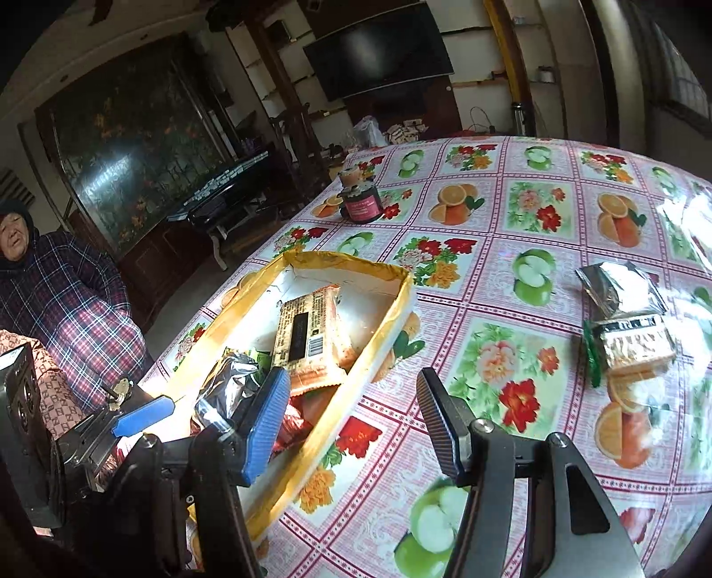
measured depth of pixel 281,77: 80.3 inches
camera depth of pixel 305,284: 13.8 inches
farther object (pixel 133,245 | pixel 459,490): pixel 133,245
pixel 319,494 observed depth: 6.6 inches
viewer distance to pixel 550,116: 49.6 inches
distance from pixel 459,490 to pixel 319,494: 4.0 inches
